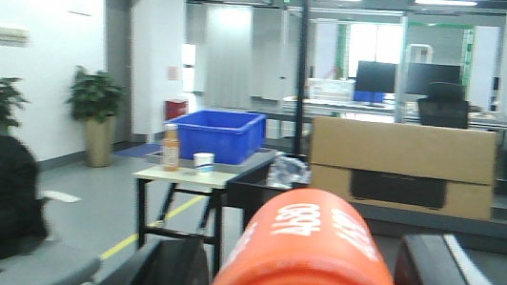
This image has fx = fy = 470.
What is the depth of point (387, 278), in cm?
8.8
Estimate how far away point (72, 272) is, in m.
1.945
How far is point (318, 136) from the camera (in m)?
1.182
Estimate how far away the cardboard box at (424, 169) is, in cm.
111.5
